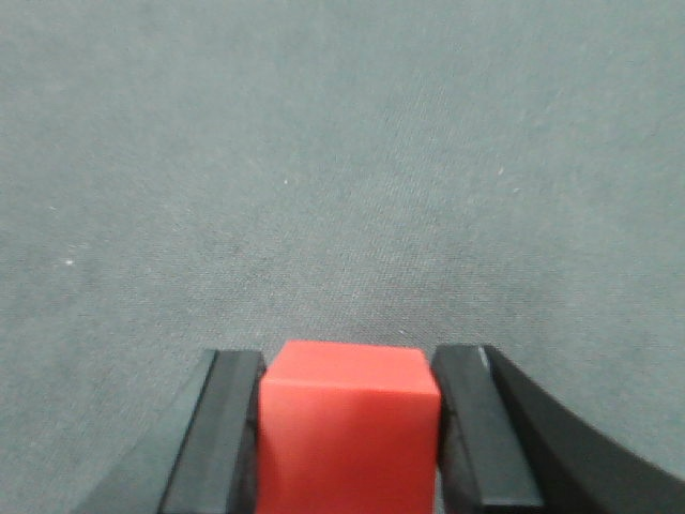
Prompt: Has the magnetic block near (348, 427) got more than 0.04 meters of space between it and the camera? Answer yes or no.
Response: Yes.

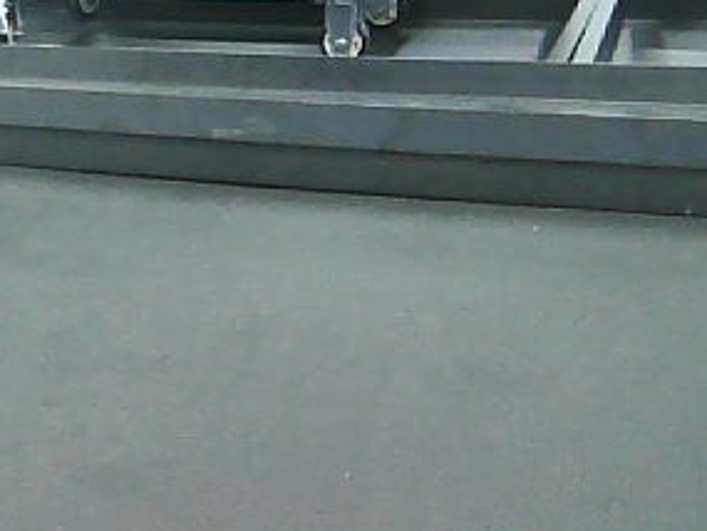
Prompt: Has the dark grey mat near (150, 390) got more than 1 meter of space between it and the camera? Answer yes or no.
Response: No.

